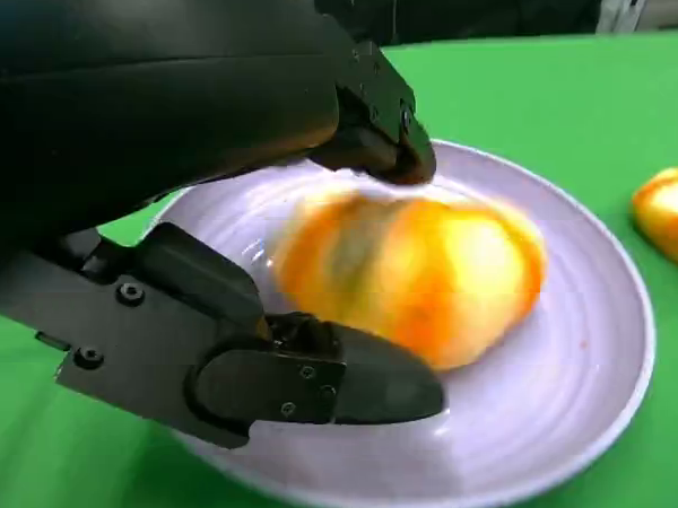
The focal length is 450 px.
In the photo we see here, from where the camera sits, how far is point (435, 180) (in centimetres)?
24.6

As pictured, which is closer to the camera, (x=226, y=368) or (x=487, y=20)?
(x=226, y=368)

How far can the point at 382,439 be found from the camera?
0.486 ft

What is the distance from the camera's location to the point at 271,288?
0.197 m

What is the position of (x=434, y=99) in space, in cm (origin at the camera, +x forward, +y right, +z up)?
(37.0, 8.0, 12.9)

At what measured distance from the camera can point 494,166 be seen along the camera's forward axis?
0.234m

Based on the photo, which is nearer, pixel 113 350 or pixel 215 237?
pixel 113 350

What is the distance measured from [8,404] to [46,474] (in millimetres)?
38

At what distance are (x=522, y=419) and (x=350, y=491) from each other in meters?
0.064

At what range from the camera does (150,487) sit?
0.142 m

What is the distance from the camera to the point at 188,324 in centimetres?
8.4

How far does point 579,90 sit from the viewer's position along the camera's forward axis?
1.246ft

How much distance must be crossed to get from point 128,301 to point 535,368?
14.4 centimetres

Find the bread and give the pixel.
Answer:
(420, 272)

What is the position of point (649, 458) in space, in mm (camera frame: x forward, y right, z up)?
(144, 103, -69)

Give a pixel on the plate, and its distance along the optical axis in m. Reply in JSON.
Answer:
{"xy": [597, 359], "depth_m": 0.157}

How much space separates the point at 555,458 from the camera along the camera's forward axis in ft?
0.420

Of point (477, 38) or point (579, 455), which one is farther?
point (477, 38)
